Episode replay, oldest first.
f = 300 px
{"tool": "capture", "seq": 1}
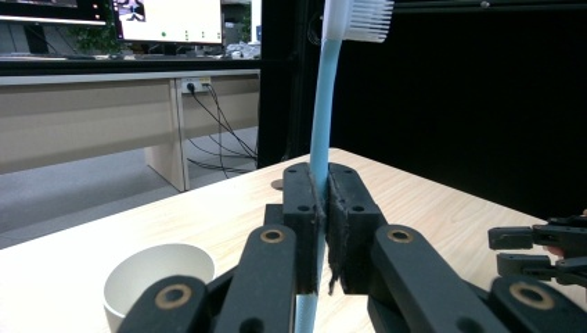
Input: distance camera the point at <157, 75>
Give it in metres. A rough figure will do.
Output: 1.3 m.
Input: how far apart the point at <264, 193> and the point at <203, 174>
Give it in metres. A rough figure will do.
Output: 1.6 m.
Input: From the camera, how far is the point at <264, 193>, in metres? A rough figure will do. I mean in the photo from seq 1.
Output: 0.5 m.
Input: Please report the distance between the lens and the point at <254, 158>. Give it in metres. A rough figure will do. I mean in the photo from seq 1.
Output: 2.1 m.
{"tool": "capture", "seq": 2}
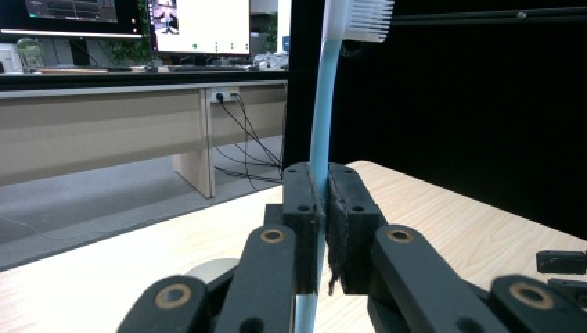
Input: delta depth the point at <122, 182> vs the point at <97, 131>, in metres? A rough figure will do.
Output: 0.7 m.
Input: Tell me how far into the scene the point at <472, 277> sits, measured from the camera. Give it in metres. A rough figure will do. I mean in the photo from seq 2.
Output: 0.4 m.
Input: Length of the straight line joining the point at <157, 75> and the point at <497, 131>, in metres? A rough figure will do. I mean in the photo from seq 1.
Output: 1.3 m.
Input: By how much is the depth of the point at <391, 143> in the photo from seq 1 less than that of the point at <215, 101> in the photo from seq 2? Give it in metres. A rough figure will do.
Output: 0.4 m.
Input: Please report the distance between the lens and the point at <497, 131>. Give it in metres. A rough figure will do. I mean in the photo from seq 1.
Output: 1.0 m.
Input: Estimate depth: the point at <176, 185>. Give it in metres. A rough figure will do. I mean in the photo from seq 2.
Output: 2.1 m.
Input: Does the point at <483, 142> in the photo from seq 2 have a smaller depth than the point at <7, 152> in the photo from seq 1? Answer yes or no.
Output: Yes.
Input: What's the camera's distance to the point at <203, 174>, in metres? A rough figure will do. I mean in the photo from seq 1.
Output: 2.0 m.
